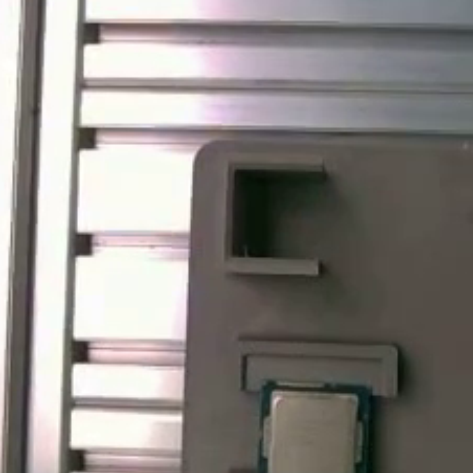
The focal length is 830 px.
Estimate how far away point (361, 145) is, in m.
0.30
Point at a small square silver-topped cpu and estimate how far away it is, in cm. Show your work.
Position in the image: (312, 448)
Edges: (263, 435), (363, 439)
Apparent size = √((363 - 263)² + (439 - 435)²) = 100 px
Real size ≈ 3.4 cm
Depth = focal length × real size / apparent size = 830 × 3.4 / 100 = 28.2 cm
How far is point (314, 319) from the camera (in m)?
0.30
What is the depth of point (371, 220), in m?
0.30
